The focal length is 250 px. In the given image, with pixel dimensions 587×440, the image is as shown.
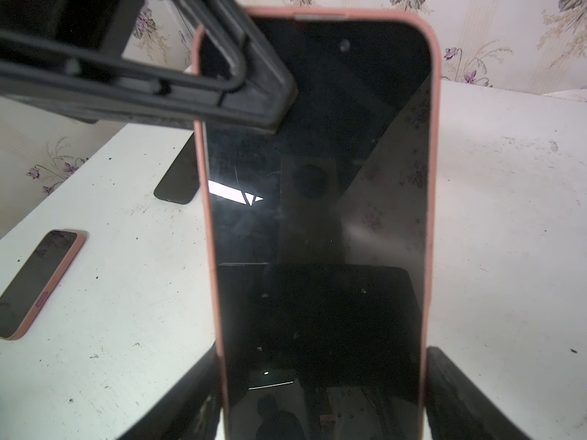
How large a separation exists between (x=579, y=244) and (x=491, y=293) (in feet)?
0.37

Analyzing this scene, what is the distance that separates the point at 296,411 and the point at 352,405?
19 millimetres

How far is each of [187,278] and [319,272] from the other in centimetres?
31.3

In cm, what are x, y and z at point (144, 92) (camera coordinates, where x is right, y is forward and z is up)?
(-3.6, 6.5, 2.9)

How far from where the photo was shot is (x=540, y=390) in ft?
0.63

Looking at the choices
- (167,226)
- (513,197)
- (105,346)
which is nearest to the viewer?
(513,197)

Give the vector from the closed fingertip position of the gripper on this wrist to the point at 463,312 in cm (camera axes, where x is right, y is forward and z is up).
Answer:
(16.6, 14.2, -4.0)

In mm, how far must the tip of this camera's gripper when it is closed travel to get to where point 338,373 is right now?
11

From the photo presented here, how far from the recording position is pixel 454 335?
230 mm

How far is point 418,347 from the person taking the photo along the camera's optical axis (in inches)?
3.14

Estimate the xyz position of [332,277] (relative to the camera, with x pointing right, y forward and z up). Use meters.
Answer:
(0.014, 0.082, -0.018)

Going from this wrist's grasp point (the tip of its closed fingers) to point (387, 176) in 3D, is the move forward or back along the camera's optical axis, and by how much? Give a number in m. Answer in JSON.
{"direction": "back", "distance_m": 0.020}

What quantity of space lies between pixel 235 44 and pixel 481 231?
1.039 feet

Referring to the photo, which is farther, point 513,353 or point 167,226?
point 167,226

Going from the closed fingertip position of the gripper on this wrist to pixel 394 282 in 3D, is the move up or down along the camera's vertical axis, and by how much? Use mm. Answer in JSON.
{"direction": "up", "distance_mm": 30}

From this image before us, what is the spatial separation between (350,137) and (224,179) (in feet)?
0.14

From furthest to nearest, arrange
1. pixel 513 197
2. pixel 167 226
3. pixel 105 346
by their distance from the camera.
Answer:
1. pixel 167 226
2. pixel 105 346
3. pixel 513 197

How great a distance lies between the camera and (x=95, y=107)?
0.07 meters

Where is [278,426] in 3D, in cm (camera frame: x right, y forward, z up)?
(-0.5, 8.8, -6.7)

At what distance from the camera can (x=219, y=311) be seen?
0.284 ft

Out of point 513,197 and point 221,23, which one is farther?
point 513,197

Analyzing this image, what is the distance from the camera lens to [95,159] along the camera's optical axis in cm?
55.1

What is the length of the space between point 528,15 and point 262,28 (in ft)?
1.56

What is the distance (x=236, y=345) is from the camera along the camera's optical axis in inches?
3.42

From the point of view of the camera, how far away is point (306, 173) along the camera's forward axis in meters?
0.08

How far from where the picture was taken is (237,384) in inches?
3.46
